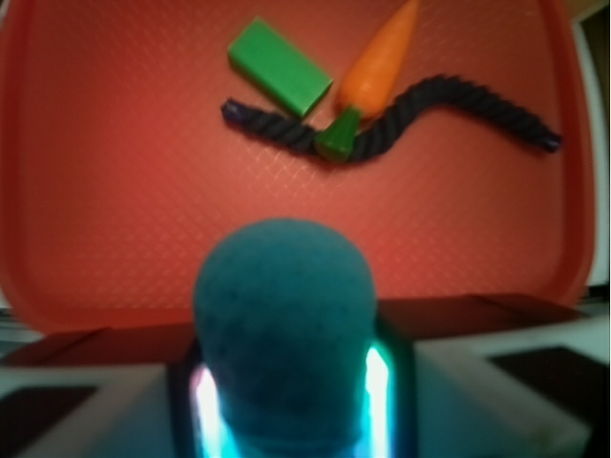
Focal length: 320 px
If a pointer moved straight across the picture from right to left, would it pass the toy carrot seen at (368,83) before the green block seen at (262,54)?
yes

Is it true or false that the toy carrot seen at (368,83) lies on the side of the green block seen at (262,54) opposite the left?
true

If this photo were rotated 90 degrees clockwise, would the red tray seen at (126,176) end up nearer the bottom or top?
top

